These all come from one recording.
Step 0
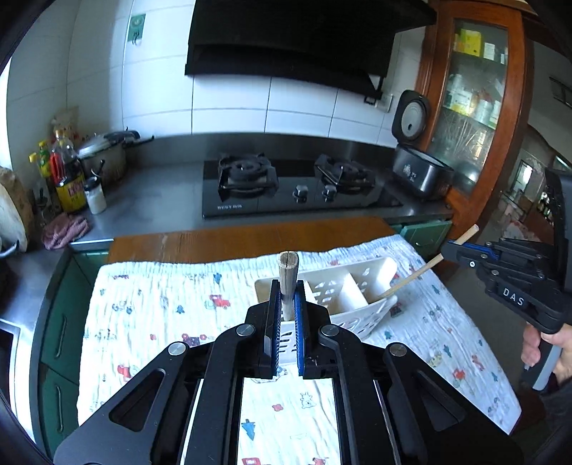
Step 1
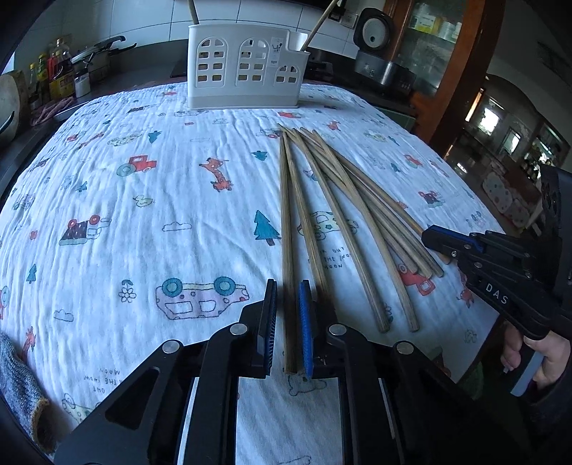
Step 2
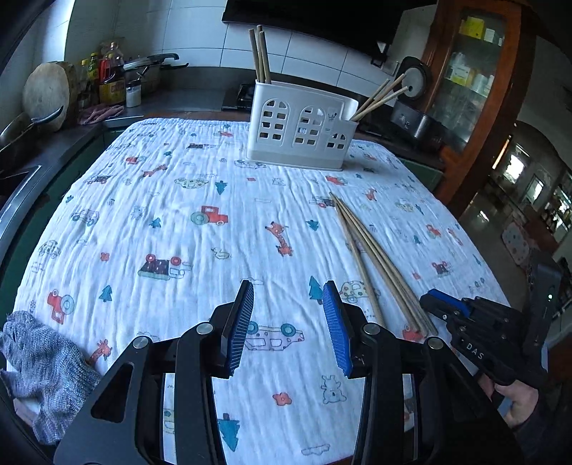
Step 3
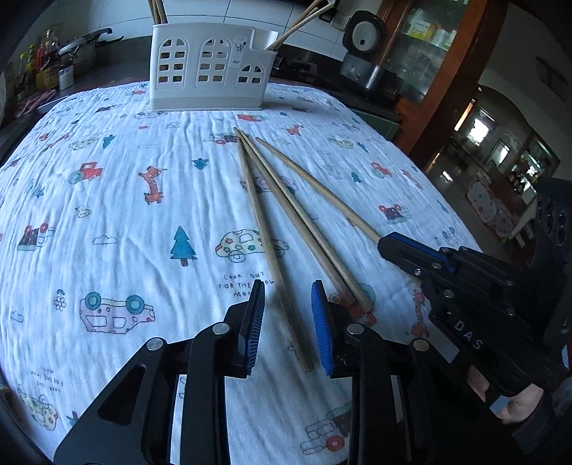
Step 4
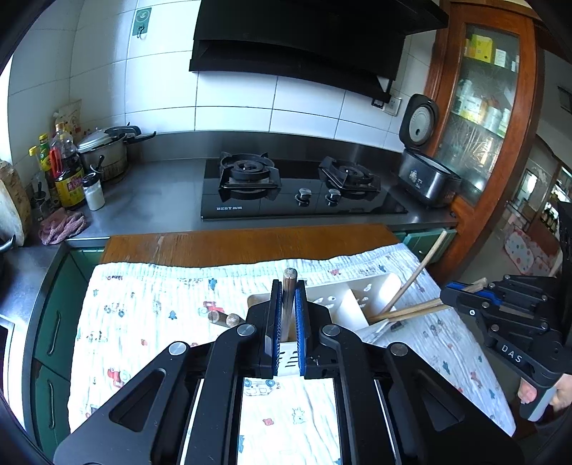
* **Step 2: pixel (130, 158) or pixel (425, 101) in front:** pixel (130, 158)
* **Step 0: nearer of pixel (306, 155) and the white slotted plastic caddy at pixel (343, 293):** white slotted plastic caddy at pixel (343, 293)
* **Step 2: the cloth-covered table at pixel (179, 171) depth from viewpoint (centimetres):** 31
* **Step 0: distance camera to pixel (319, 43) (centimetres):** 64
